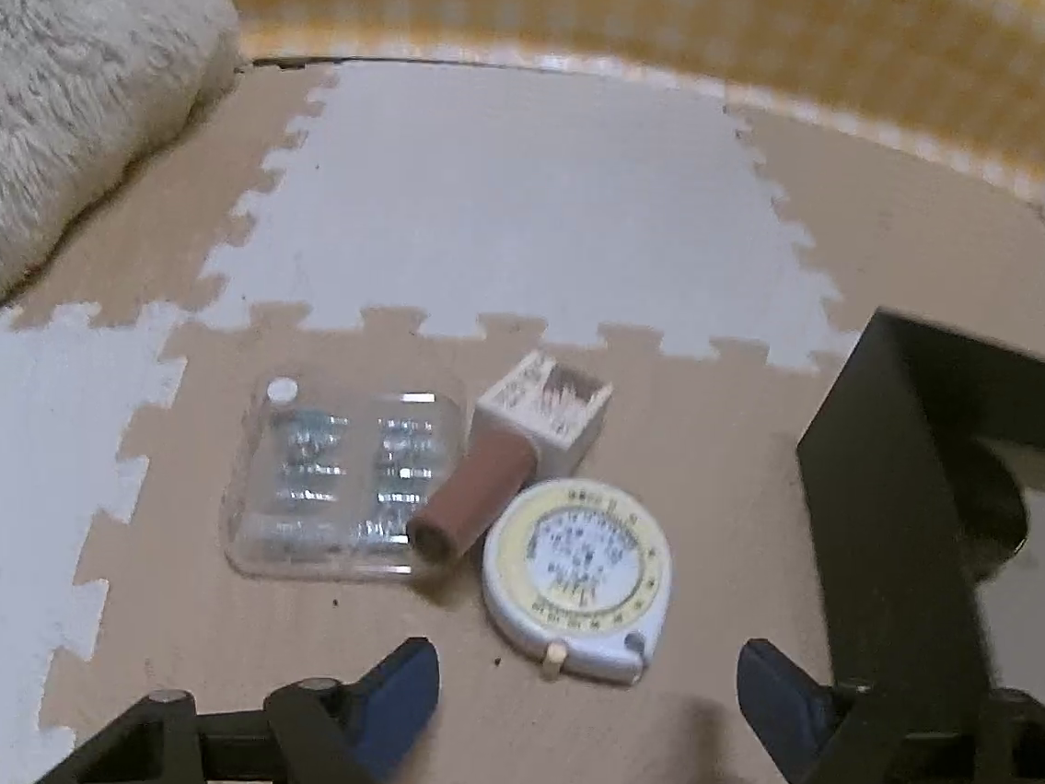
**The foam floor mat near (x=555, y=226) and the round yellow-and-white tape measure near (x=578, y=578): distance (meters)? Just the number.**
0.193

**Hey, how wide's the round yellow-and-white tape measure (meters)? Just the number.**
0.051

**Guess how far the round yellow-and-white tape measure is from the lens. Use meters. Just the number.**
0.181

**Estimate the distance from the camera to the foam floor mat. Use meters. Just the number.**
0.305

